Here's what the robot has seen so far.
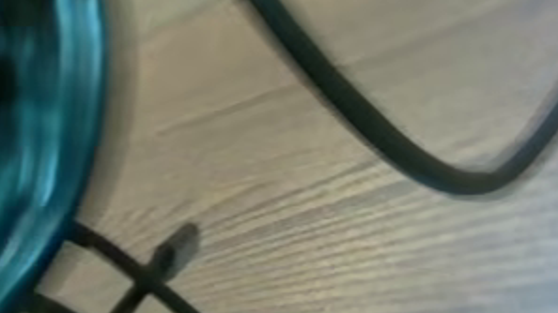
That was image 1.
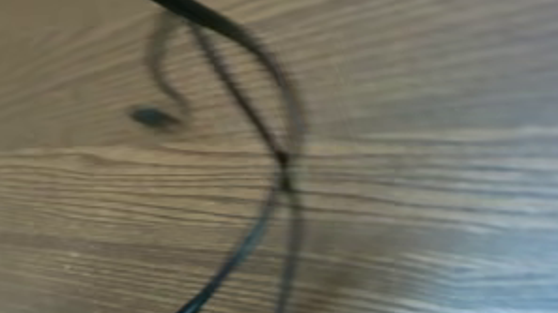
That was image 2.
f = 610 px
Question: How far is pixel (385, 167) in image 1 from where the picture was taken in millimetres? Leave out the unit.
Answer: 445

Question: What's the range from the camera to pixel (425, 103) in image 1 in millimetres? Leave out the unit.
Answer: 450

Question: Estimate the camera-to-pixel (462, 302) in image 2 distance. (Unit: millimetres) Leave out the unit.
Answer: 313

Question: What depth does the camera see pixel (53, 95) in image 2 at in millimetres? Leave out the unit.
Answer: 499

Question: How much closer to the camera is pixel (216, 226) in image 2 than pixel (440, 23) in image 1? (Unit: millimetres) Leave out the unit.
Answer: 93

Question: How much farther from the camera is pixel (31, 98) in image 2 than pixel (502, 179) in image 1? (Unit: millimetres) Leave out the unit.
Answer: 118

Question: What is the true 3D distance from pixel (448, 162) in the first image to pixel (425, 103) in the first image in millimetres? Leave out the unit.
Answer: 51

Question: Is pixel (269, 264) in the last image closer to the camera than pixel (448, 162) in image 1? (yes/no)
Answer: Yes

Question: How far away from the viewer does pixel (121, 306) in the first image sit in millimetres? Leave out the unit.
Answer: 540

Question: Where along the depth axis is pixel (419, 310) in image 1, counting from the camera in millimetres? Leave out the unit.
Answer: 385

